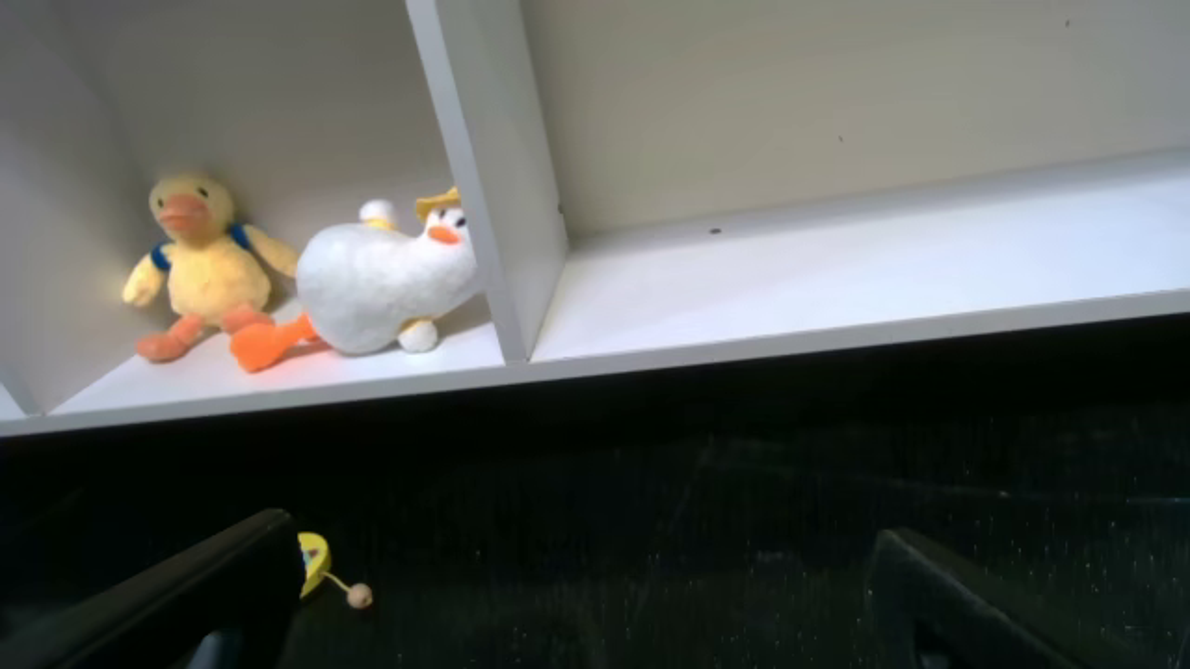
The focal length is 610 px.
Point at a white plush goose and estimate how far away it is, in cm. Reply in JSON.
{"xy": [372, 281], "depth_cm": 33.6}
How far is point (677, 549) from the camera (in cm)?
30.7
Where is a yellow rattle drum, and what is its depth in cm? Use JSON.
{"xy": [320, 562], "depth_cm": 33.8}
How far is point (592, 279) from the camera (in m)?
0.408
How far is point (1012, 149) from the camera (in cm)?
44.7
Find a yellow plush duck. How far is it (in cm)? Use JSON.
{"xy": [196, 261], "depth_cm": 42.3}
